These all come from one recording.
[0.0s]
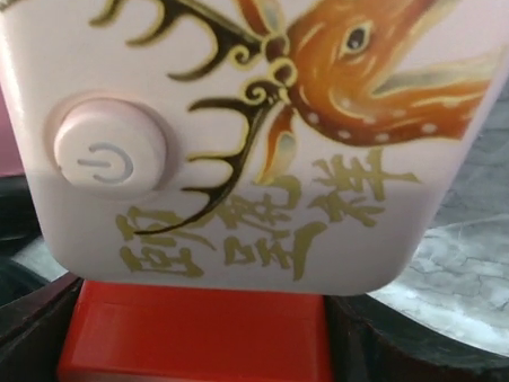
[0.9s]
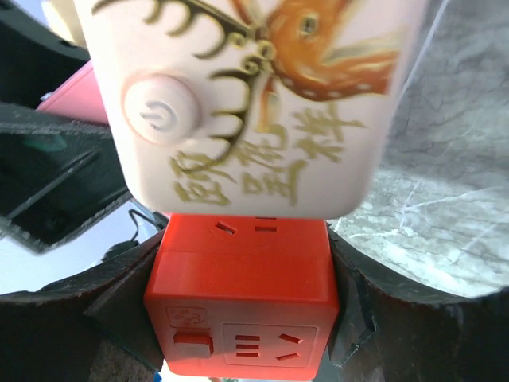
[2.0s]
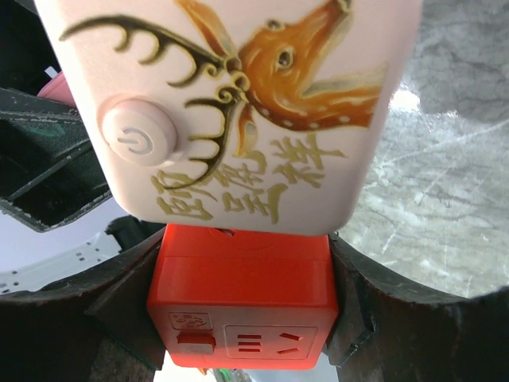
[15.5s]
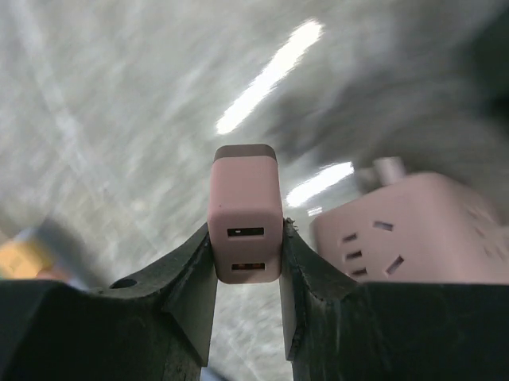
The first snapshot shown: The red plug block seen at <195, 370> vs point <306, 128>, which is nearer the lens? point <306, 128>
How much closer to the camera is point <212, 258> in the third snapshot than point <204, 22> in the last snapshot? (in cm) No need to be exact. 4 centimetres
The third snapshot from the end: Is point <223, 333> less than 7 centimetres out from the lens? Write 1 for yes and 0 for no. 0
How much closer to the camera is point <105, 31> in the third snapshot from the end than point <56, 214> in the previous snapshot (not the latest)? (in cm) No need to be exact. 10 centimetres
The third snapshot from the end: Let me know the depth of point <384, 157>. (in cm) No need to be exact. 19 centimetres
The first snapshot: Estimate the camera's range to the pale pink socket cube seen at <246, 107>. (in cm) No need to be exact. 6 centimetres
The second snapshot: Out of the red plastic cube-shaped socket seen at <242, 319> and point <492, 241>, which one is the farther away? point <492, 241>
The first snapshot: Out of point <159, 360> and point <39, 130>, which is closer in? point <39, 130>
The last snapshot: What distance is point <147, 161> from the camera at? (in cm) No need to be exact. 21 centimetres
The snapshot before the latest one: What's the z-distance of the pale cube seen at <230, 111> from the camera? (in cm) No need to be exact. 6 centimetres
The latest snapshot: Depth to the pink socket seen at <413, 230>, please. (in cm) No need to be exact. 10 centimetres
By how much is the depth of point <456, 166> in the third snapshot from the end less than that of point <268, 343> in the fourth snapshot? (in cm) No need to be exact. 13 centimetres
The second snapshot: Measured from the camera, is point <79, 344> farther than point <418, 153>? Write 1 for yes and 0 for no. 0
